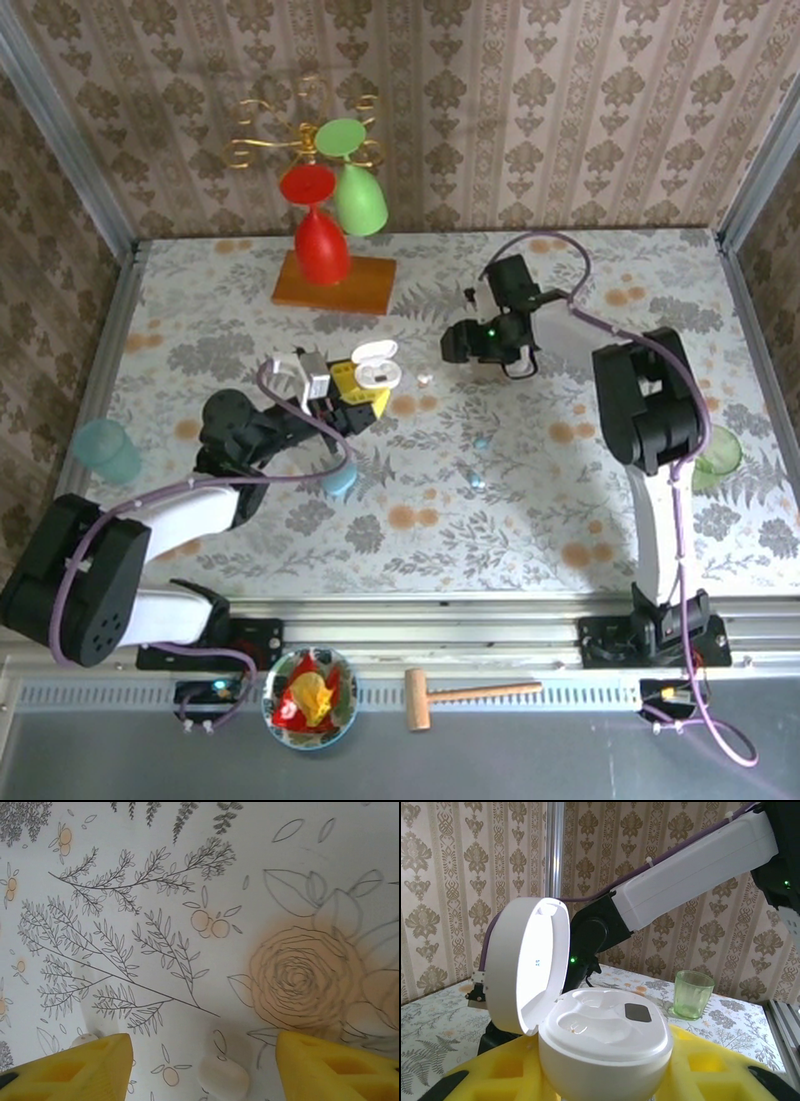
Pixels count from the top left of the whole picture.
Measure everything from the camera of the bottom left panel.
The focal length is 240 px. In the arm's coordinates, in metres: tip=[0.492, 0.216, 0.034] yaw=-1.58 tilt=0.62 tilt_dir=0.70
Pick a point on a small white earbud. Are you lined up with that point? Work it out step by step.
Small white earbud: at (223, 1080)
Spot straight below the gripper: (219, 1032)
Error right in the picture ≈ 0.002 m
Error up in the picture ≈ -0.022 m
Picture right, in the arm's axes = (cos(yaw), sin(yaw)) = (cos(-1.58), sin(-1.58)) = (-0.009, -1.000)
Picture up, in the arm's axes = (-sin(yaw), cos(yaw)) = (1.000, -0.009)
Move = error right × picture right + error up × picture up = 0.002 × (-0.009, -1.000) + (-0.022) × (1.000, -0.009) = (-0.022, -0.002) m
Target = tip + move = (0.492, 0.216) + (-0.022, -0.002) = (0.470, 0.214) m
Distance to move = √((-0.022)² + (-0.002)²) = 0.022 m
Lined up (within 0.02 m)? 0.022 ≥ 0.02, so no
